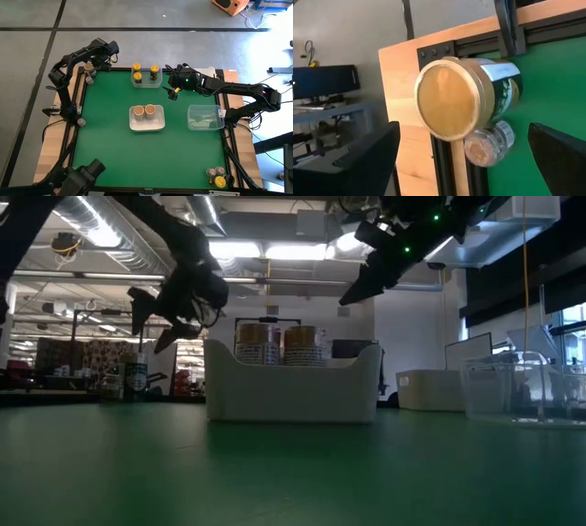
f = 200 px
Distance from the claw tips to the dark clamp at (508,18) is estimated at 4.9 inches.
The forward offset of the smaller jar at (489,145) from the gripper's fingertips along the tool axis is 2.5 inches.
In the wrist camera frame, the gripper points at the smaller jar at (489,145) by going down.
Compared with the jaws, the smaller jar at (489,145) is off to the right.
